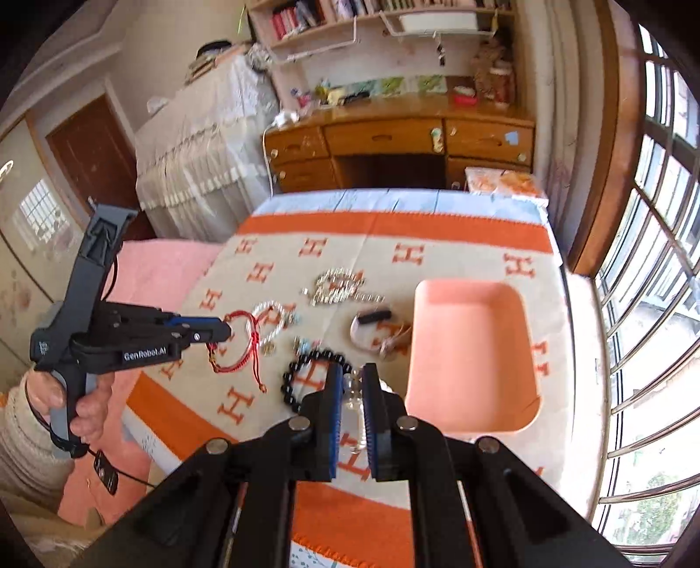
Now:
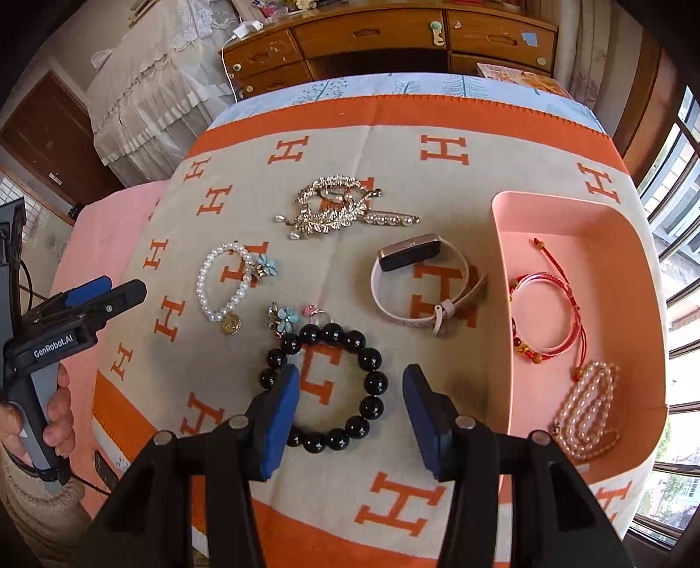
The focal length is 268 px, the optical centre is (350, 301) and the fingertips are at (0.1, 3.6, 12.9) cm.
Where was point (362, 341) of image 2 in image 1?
[342, 359]
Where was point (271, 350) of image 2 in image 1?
[291, 362]
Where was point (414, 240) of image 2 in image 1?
[376, 309]
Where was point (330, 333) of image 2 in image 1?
[326, 355]
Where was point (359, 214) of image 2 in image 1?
[351, 294]
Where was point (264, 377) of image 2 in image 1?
[285, 377]
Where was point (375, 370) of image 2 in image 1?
[348, 373]
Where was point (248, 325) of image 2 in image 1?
[279, 349]
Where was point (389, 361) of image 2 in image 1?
[356, 370]
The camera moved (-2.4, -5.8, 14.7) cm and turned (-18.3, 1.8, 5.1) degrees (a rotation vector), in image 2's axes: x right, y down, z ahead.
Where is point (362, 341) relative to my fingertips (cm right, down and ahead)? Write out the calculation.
Match in image 1: (342, 359)
Lens distortion: small
Corrected for the turn = (342, 359) rotated by (18.3, -1.8, -5.1) degrees = (335, 273)
Parallax in y = 273 - 341 = -68 px
Pixels from centre = 273 - 301 = -28 px
Depth = (focal length × move down - pixels from centre × move ahead) / parallax = (268 × (-5.8) - (-28) × 14.7) / (-68) = (-1554.4 - (-411.6)) / (-68) = -1142.8 / (-68) = 16.8 cm
Right of the camera = (x - centre x) × depth / focal length = (362 - 350) × 16.8 / 268 = 0.8 cm
Down from the camera = (y - centre y) × depth / focal length = (341 - 301) × 16.8 / 268 = 2.5 cm
From the fingertips = (right, down, depth) - fingertips = (0.8, 2.5, 16.8) - (0.1, 3.6, 12.9) = (0.7, -1.1, 3.9) cm
Between the fingers? no
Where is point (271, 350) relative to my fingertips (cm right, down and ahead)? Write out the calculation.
Match in image 1: (291, 362)
Lens distortion: small
Corrected for the turn = (291, 362) rotated by (18.3, -1.8, -5.1) degrees = (285, 281)
Parallax in y = 281 - 350 = -69 px
Pixels from centre = 281 - 301 = -20 px
Depth = (focal length × move down - pixels from centre × move ahead) / parallax = (268 × (-5.8) - (-20) × 14.7) / (-69) = (-1554.4 - (-294)) / (-69) = -1260.4 / (-69) = 18.3 cm
Right of the camera ≈ -5.7 cm
Down from the camera ≈ 3.5 cm
From the fingertips = (right, down, depth) - fingertips = (-5.7, 3.5, 18.3) - (0.1, 3.6, 12.9) = (-5.8, -0.1, 5.4) cm
Between the fingers? no
